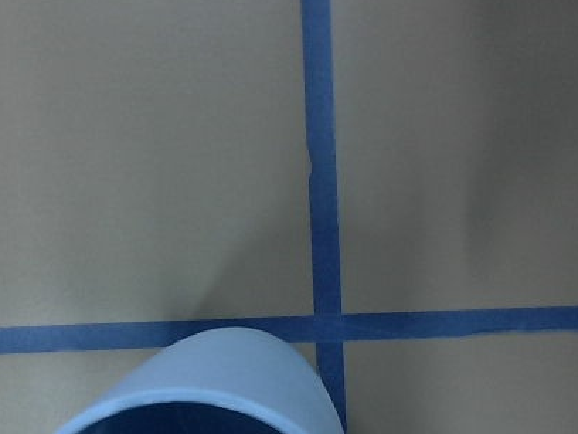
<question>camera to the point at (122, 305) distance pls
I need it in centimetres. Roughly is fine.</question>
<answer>24 centimetres</answer>
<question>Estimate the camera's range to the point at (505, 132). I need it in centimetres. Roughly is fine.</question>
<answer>23 centimetres</answer>
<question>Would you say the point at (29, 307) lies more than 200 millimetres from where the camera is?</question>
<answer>Yes</answer>
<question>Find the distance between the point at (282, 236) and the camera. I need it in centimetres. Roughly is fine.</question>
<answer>23 centimetres</answer>
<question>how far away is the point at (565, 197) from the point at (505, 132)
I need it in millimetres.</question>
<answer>31 millimetres</answer>
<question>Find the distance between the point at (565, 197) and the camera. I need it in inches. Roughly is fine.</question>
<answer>9 inches</answer>
